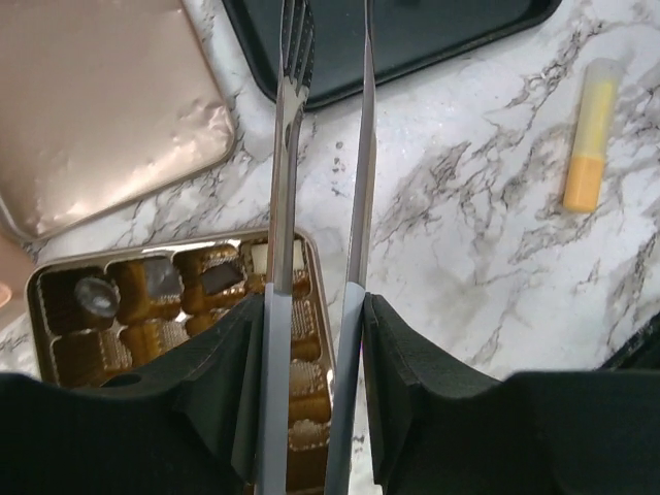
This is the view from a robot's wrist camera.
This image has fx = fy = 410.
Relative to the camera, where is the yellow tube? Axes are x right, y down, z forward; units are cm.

(20.6, -13.7, 30.5)

